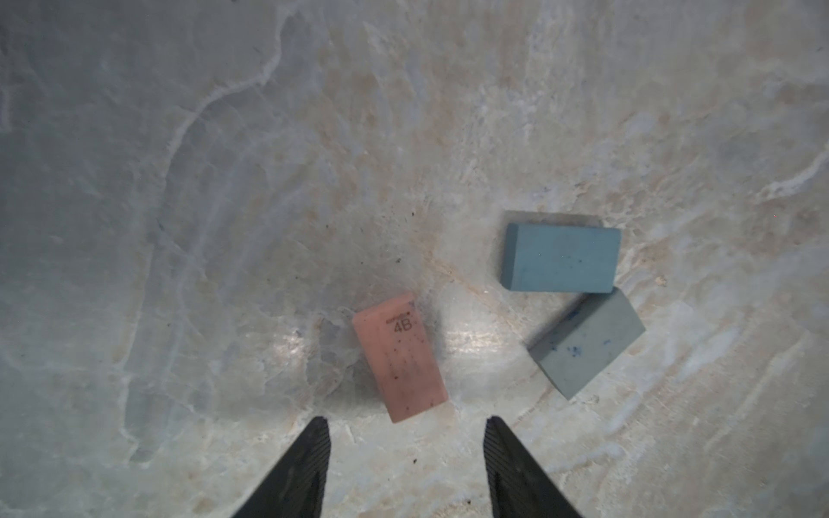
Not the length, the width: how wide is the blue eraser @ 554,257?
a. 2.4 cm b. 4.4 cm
a
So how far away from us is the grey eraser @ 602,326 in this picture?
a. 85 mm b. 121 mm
b
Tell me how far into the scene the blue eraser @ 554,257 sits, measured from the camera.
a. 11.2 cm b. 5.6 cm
a
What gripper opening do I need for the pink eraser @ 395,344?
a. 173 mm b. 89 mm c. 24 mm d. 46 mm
c
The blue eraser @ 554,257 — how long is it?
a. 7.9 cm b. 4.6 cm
b
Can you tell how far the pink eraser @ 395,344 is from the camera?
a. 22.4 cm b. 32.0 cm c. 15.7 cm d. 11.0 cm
d
